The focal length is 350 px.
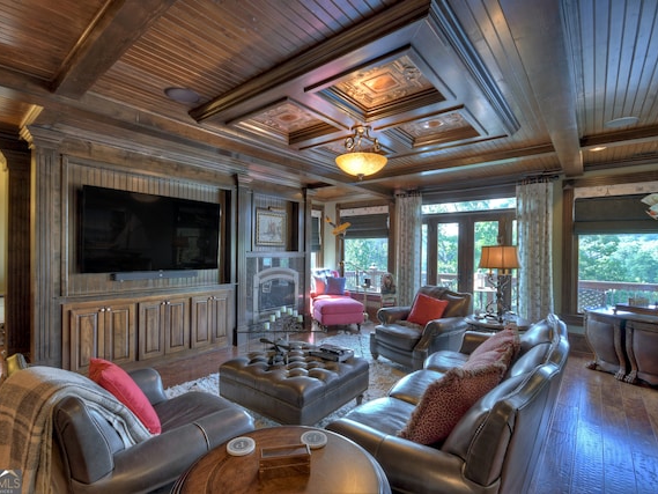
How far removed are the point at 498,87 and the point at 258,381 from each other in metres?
2.85

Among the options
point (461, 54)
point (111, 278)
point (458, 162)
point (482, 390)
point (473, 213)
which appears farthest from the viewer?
point (473, 213)

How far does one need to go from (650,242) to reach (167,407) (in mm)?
5973

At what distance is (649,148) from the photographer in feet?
14.0

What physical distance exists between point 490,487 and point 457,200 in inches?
218

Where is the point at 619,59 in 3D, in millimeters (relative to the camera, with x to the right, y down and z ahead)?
(1884, -1219, 2312)

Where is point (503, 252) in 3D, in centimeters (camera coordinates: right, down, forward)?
(199, 7, 401)

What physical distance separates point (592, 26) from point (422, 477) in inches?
96.5

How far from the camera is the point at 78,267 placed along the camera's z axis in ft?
11.9

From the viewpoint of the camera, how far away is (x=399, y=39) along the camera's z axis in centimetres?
187

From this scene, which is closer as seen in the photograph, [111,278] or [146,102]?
[146,102]

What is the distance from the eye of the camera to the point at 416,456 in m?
1.40

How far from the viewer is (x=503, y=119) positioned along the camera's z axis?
315cm

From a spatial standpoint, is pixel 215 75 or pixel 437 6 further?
pixel 215 75

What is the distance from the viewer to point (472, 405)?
62.5 inches

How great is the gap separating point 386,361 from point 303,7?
375cm

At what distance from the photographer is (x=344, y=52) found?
2.01m

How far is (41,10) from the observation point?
5.72 feet

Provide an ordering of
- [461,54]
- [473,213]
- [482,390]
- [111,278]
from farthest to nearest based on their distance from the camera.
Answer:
1. [473,213]
2. [111,278]
3. [461,54]
4. [482,390]

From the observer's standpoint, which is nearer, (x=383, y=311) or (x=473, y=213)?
(x=383, y=311)

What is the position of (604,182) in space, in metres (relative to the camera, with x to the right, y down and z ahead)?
(3.83, -0.90, 4.95)

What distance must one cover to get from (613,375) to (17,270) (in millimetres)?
6637

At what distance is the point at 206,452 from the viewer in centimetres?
141
